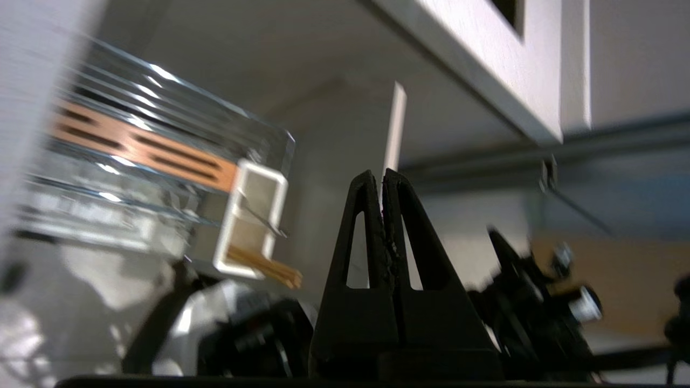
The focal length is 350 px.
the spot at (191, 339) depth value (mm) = 781
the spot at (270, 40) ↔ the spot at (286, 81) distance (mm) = 97
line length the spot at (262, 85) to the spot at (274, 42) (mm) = 119
